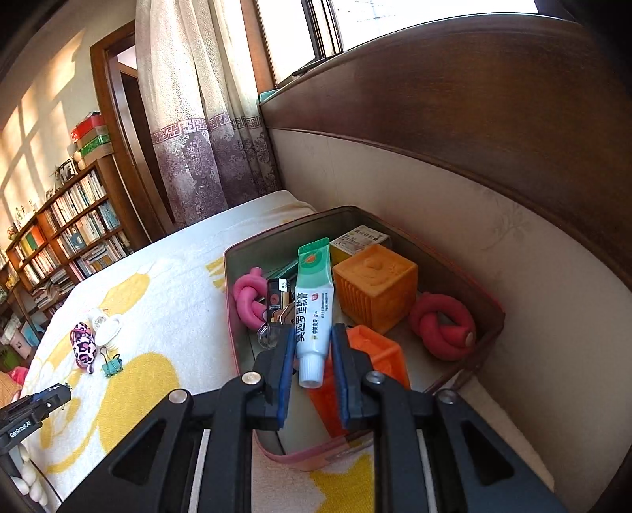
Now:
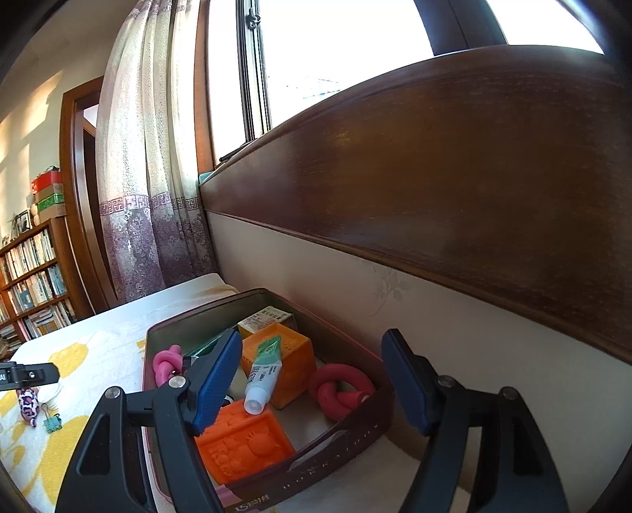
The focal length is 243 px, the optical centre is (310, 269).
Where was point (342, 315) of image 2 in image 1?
[447, 243]
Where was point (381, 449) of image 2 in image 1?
[473, 390]
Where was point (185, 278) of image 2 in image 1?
[248, 196]
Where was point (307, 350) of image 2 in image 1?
[413, 276]
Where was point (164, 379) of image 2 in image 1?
[248, 307]
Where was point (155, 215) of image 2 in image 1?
[214, 136]
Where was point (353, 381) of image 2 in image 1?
[456, 316]
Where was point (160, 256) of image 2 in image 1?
[221, 176]
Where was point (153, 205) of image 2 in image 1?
[211, 127]
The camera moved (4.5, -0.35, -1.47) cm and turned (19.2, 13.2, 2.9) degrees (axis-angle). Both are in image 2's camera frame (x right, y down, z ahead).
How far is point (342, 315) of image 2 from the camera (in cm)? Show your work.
Match in image 1: (447, 243)
Lens distortion: too large to triangulate
Depth: about 22.5 cm
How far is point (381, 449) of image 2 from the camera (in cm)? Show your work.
Match in image 1: (473, 390)
Lens distortion: too large to triangulate
Depth: about 13.9 cm
